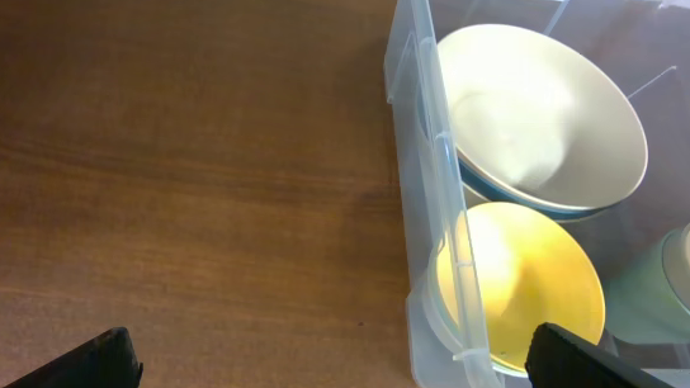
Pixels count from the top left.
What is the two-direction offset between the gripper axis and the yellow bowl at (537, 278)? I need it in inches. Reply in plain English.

Go 6.4 inches to the right and 5.1 inches down.

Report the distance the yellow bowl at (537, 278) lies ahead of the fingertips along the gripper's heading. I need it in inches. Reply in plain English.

About 8.0 inches, forward only.

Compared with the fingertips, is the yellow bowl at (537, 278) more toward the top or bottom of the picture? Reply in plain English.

The yellow bowl at (537, 278) is closer to the top edge than the fingertips.

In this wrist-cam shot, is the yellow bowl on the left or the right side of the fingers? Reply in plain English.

That's right.

